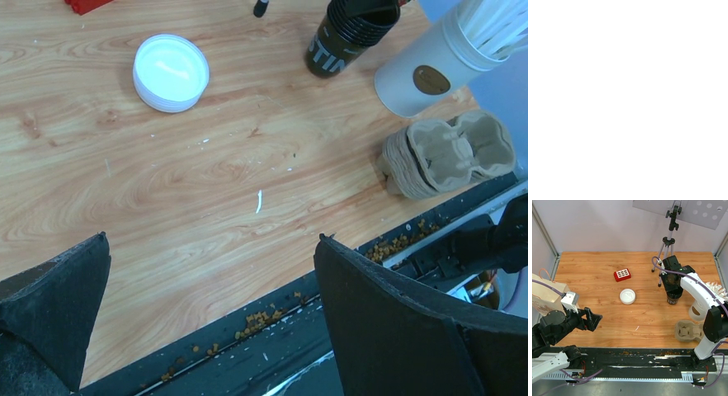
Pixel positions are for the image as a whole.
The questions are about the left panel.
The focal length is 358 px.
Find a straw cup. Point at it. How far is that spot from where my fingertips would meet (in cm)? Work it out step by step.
Where the fingertips would meet: pixel (211, 243), depth ~ 14.9 cm
Straw cup: pixel (429, 69), depth ~ 52.4 cm
Ahead = object depth - fingertip depth = 52.4 - 14.9 = 37.5 cm
Right of the fingertips ~ 32.0 cm
Down from the fingertips ~ -21.3 cm
Total distance = sqrt(ahead**2 + right**2 + down**2) = sqrt(37.5**2 + 32.0**2 + (-21.3)**2) = 53.7 cm
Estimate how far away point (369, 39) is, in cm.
47.2
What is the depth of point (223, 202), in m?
0.455
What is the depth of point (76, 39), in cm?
45.5
